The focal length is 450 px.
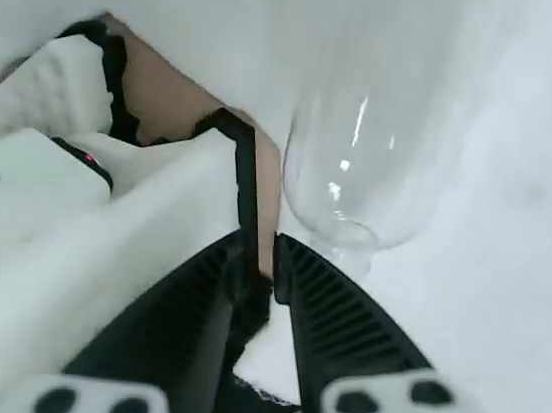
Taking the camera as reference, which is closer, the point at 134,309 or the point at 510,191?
the point at 134,309

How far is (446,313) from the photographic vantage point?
17.5 cm

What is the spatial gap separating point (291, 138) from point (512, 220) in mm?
79

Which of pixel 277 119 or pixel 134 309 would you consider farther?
pixel 277 119

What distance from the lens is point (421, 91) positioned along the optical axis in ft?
0.457

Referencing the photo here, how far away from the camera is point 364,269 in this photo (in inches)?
6.97

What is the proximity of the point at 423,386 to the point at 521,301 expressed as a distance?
100mm

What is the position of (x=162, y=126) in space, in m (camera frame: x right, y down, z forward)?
(-0.048, -0.034, 0.190)

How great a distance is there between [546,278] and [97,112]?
174 mm

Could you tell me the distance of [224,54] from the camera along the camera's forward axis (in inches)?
6.37

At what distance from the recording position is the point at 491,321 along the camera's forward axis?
0.168 meters

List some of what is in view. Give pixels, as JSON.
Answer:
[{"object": "clear plastic bottle", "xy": [383, 137]}]

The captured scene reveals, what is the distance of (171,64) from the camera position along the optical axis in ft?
0.572

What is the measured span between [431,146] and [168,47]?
10.3cm

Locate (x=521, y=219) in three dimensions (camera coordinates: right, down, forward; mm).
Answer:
(78, 4, 144)

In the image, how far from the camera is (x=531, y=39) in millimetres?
124

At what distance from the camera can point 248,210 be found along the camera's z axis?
0.181 metres
